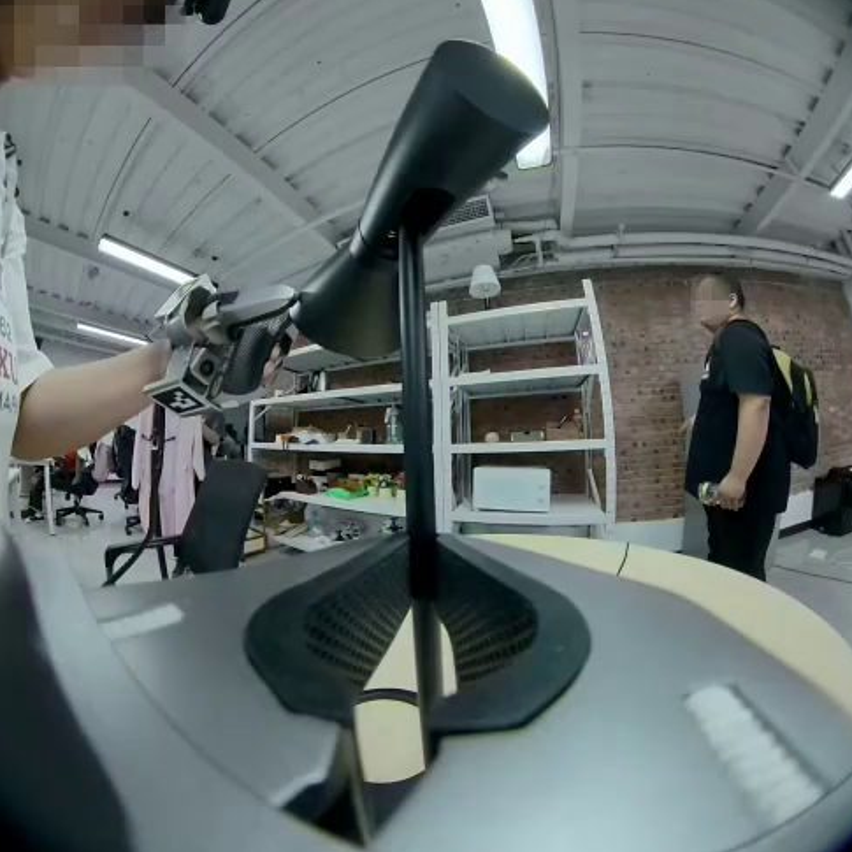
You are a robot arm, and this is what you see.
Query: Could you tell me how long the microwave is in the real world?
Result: 1.4 feet
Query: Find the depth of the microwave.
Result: 4.6 feet
